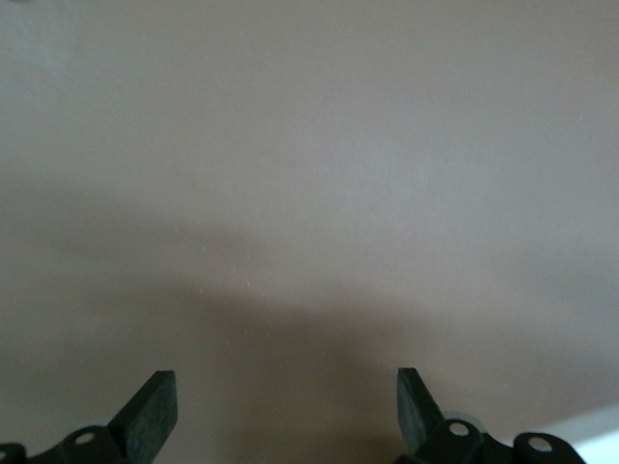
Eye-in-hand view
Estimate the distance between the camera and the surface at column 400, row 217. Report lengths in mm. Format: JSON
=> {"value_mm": 330}
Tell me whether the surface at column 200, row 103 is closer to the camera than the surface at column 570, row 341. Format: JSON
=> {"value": true}
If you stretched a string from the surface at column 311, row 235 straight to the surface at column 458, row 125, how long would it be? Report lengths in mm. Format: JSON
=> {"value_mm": 161}
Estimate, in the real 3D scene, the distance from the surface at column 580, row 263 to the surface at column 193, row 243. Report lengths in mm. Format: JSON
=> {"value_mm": 360}
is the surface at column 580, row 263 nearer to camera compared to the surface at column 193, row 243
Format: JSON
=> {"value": false}
